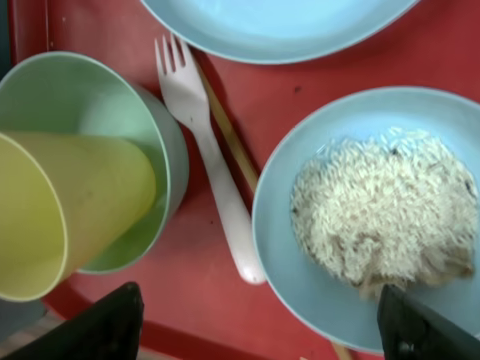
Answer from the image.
To push the yellow cup at pixel x=10, y=175 off the farther of the photo's left and right edges, which side of it do I poke, left or right?
A: right B: left
Answer:
B
Sorting detections by x descending, would the yellow cup at pixel x=10, y=175 come before or after an object sitting exactly at the image centre?
A: before B: after
Answer:
B
